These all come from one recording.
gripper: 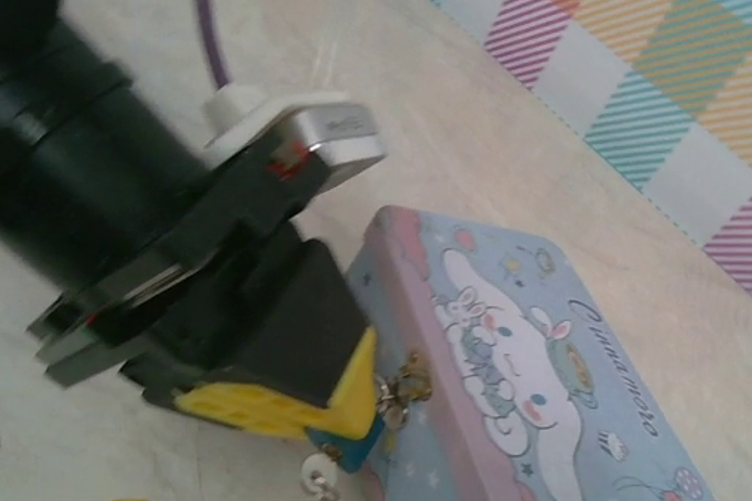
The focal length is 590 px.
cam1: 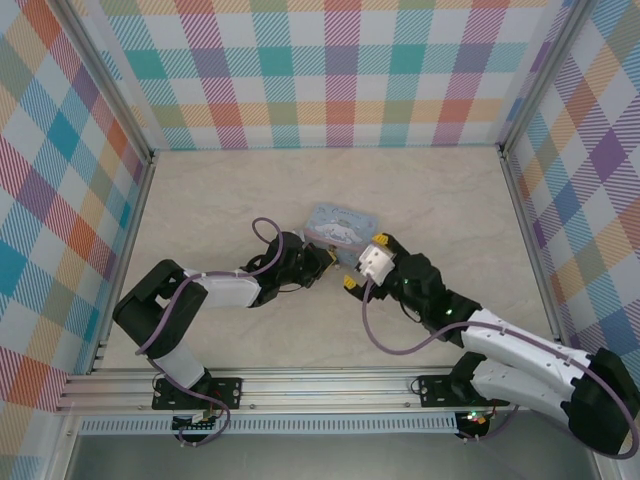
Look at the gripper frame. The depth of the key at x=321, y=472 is 20.6 centimetres.
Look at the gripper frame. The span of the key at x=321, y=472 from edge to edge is 1.3 centimetres.
